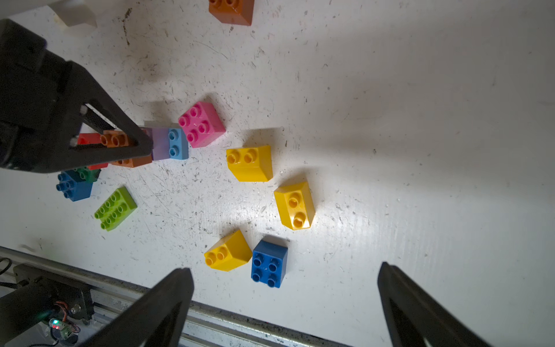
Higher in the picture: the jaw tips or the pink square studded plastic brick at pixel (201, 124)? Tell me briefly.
The pink square studded plastic brick at pixel (201, 124) is higher in the picture.

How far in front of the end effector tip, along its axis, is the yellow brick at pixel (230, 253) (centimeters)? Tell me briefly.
Approximately 7 cm.

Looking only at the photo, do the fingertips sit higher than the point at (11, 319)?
Yes.

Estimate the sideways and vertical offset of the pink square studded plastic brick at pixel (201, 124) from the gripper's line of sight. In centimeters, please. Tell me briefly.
Just 8 cm left and 4 cm up.

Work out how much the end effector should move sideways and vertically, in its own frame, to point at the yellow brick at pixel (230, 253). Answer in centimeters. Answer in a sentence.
The gripper should go 5 cm left and 7 cm down.

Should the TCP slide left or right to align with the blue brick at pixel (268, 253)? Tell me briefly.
Left, that's it.

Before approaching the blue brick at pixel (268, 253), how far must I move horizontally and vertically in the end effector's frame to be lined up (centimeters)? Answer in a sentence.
In the gripper's frame, pointing the fingers straight at the blue brick at pixel (268, 253) calls for a shift of 1 cm left and 7 cm down.

